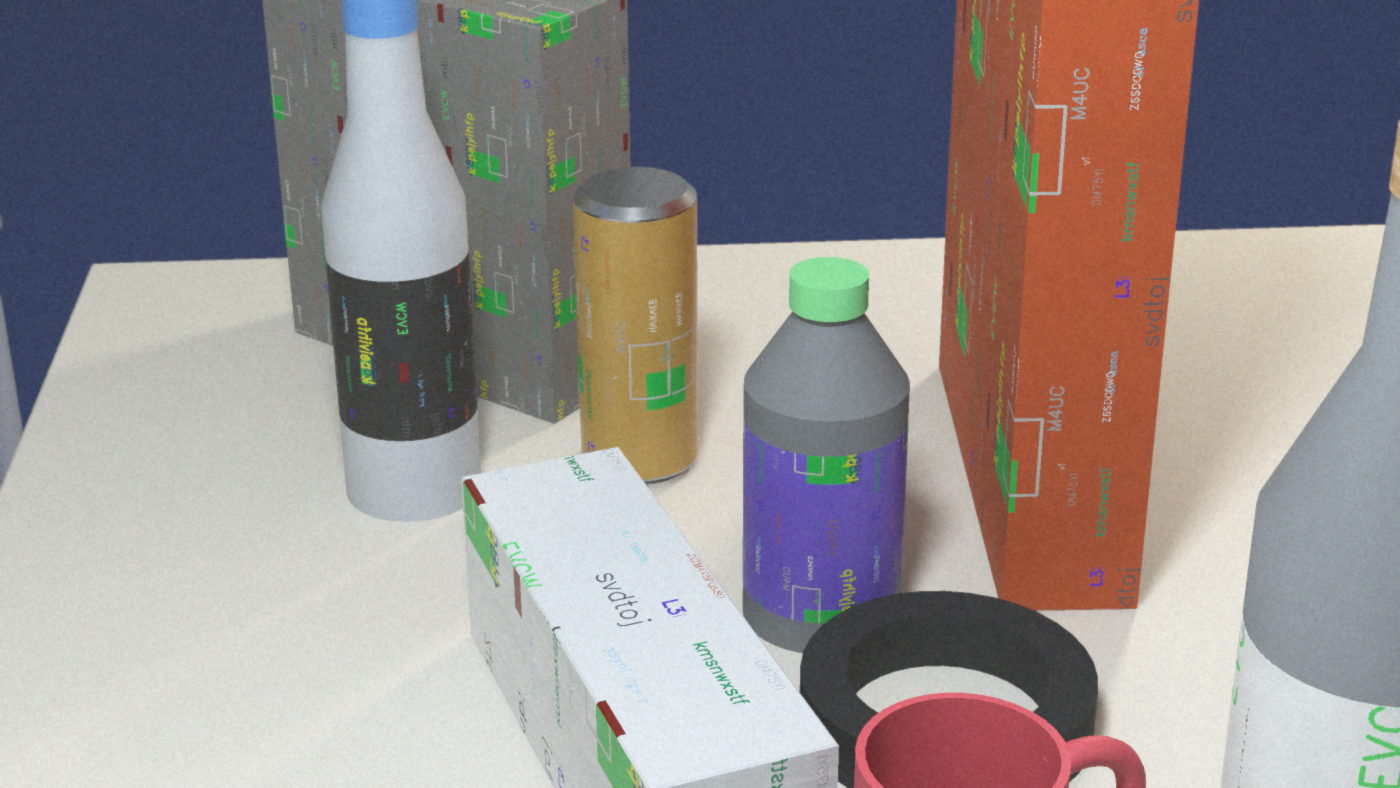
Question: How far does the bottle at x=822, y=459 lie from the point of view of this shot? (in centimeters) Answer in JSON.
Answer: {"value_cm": 86.0}

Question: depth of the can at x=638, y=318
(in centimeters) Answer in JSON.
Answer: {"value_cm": 97.7}

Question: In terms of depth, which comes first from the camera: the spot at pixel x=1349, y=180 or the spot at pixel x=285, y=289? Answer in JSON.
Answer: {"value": "spot at pixel x=285, y=289"}

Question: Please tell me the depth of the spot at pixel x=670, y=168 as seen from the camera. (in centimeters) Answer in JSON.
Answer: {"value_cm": 311.8}

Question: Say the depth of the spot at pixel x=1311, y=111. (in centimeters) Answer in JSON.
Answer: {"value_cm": 329.7}

